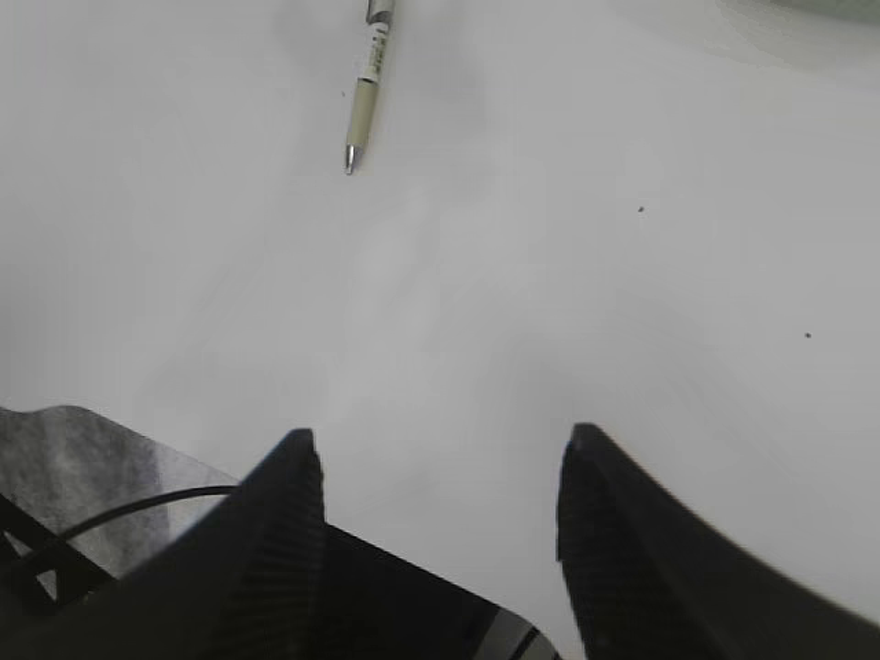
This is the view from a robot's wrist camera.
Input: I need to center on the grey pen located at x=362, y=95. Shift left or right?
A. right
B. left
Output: B
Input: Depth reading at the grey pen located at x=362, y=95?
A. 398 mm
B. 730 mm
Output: A
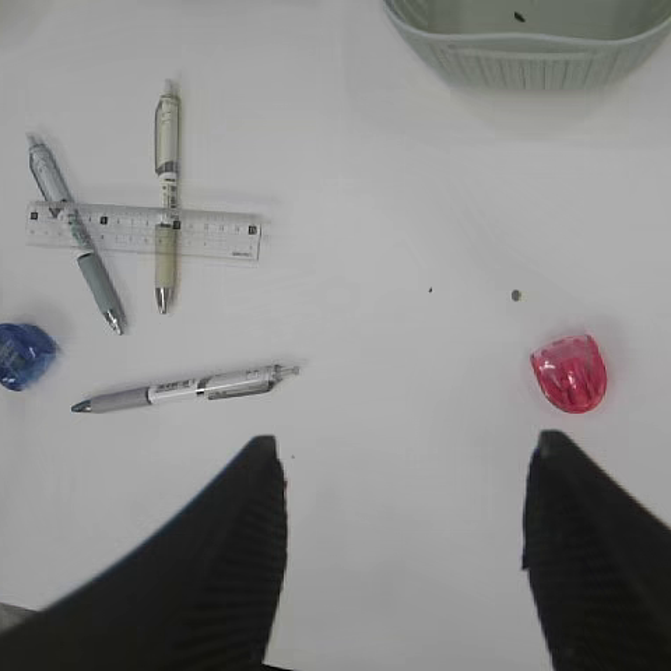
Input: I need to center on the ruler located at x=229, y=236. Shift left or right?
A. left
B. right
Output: A
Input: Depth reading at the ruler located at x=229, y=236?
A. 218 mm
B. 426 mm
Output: B
